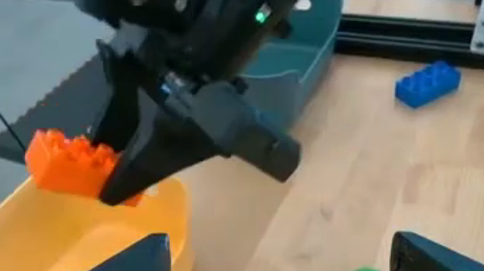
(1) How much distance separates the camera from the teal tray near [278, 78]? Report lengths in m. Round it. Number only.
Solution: 0.42
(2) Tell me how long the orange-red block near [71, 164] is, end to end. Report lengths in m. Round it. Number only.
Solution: 0.05
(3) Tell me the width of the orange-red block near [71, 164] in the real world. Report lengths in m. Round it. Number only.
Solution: 0.03
